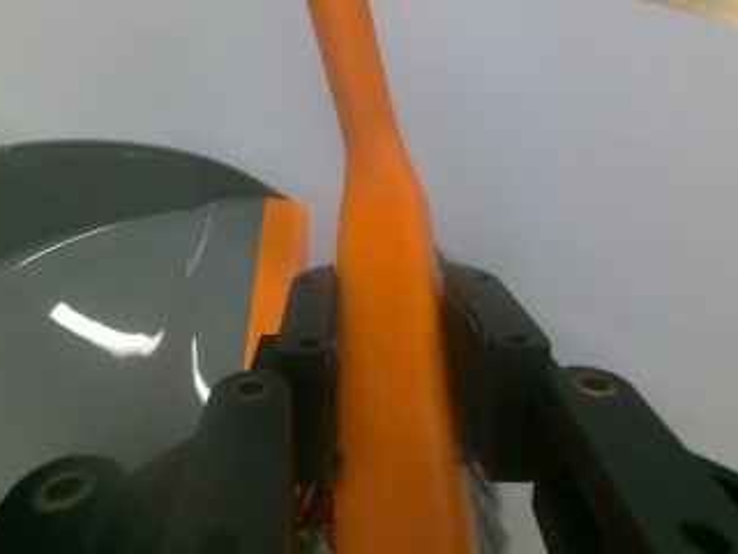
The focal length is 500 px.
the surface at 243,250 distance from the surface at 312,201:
1.8in
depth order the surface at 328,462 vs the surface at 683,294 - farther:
the surface at 683,294
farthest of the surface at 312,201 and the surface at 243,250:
the surface at 312,201
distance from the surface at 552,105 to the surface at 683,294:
4.4in
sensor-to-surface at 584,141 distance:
9.1in
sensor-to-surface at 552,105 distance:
9.7in
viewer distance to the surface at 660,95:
10.0in
